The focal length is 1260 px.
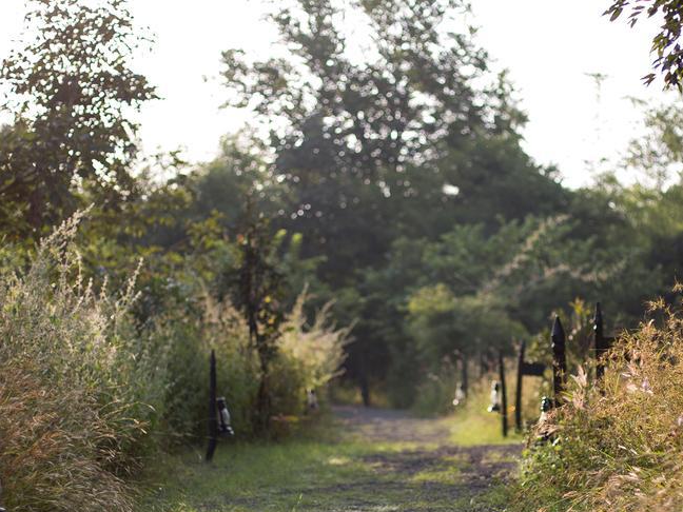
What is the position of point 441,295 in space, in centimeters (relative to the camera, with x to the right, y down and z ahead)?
(250, 99, 3150)

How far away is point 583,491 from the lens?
6967 mm

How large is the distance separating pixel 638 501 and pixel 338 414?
20769mm

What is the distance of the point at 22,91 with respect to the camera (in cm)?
1343

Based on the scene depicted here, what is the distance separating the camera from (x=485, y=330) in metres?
30.5

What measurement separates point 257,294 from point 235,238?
8.23 feet

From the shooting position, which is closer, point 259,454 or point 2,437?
point 2,437

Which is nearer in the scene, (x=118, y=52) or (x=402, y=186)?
(x=118, y=52)

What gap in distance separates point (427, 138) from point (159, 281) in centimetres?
3370

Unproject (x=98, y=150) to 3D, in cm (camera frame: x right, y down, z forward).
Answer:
(-245, -106, 1301)

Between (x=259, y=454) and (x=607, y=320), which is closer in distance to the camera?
(x=259, y=454)

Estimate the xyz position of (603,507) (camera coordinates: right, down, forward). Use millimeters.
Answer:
(1234, 1184, 5815)

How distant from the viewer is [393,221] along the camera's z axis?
44.4 metres

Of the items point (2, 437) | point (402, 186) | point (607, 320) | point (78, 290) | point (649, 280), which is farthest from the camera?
point (402, 186)

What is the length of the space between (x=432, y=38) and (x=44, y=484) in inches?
1731

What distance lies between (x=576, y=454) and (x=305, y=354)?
1063 cm

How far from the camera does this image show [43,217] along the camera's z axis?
12.5 m

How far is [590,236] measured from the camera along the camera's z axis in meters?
37.4

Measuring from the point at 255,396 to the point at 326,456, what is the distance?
2.04 m

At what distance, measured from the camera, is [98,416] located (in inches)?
317

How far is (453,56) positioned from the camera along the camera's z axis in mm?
48584

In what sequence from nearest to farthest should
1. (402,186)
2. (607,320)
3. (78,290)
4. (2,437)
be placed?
1. (2,437)
2. (78,290)
3. (607,320)
4. (402,186)

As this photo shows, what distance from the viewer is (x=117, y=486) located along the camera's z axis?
745 cm
